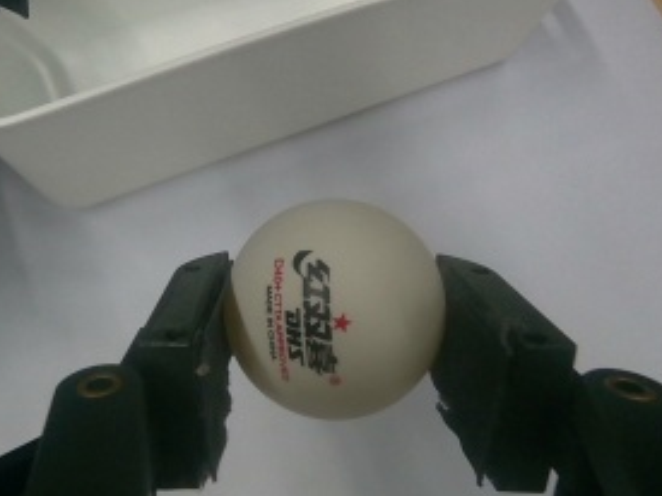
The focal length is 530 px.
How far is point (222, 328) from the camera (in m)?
0.091
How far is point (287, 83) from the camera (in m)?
0.215
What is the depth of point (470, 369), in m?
0.081
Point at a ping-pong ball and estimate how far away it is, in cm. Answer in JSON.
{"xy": [333, 311], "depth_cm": 8.1}
